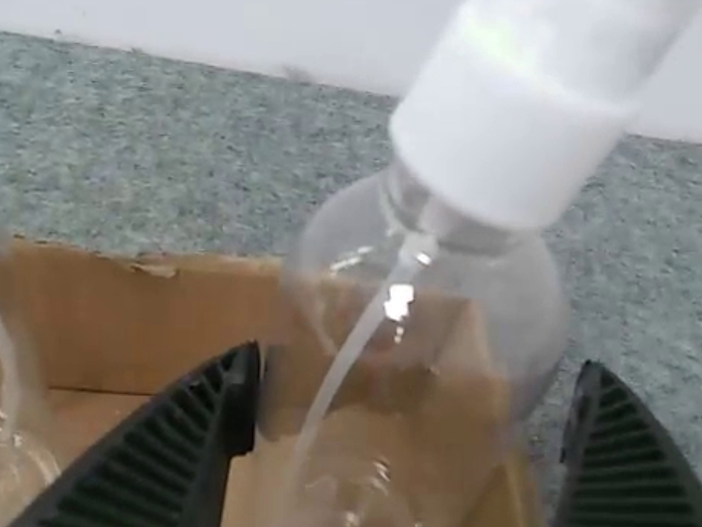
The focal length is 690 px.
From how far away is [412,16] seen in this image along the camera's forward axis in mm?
266

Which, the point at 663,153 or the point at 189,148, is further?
the point at 663,153

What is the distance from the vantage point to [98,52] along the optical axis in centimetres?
27.8

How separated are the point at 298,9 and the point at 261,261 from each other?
0.499 ft

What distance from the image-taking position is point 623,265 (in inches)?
9.42

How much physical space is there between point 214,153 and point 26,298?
0.359 feet

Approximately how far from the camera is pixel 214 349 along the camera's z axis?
0.166 metres

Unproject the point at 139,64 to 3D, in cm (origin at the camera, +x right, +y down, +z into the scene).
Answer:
(-8.7, -8.1, 27.7)

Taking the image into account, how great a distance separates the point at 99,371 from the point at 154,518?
0.092 meters

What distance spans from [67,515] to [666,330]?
19.3 cm

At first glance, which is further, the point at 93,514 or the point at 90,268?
the point at 90,268

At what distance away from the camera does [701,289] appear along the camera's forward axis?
236 millimetres

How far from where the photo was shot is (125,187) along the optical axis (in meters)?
0.228

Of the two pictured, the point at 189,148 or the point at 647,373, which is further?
the point at 189,148

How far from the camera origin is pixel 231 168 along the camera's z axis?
0.242 m

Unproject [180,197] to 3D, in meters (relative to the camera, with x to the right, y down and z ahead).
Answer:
(-0.057, -0.022, 0.229)

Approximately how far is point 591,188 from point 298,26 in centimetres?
13.1

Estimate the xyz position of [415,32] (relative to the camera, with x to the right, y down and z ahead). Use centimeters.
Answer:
(2.6, -9.2, 27.1)

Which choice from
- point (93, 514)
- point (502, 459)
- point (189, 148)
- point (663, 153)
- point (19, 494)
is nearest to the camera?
point (93, 514)

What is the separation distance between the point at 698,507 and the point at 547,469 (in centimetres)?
9.0

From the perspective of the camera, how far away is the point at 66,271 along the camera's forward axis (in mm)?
147

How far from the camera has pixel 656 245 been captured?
24.9 centimetres

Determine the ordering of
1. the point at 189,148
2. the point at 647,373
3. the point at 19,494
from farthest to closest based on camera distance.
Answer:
the point at 189,148 > the point at 647,373 > the point at 19,494
